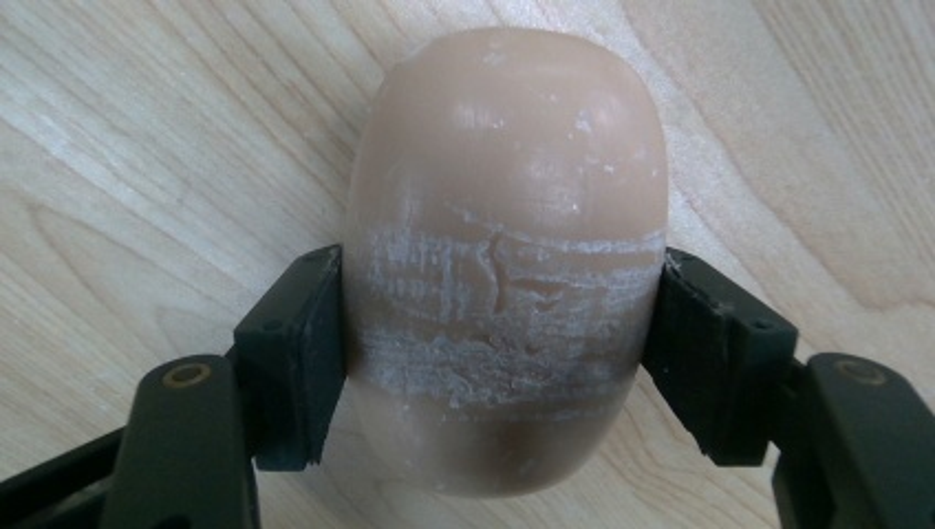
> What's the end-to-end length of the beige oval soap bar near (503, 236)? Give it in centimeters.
7.4 cm
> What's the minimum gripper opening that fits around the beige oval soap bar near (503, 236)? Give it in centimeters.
5.0 cm
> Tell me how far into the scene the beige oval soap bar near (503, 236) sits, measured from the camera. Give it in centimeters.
6.5 cm
